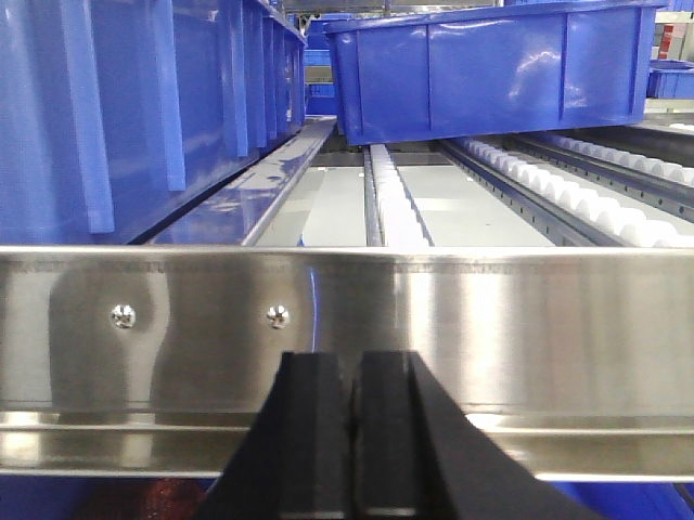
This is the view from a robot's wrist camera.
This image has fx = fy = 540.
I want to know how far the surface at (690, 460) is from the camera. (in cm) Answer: 19.6
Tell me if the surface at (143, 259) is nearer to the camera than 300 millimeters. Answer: Yes
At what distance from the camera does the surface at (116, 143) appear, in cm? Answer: 25.5
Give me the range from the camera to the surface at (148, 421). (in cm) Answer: 20.5
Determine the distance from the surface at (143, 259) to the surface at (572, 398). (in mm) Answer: 167
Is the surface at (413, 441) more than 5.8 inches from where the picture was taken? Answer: No
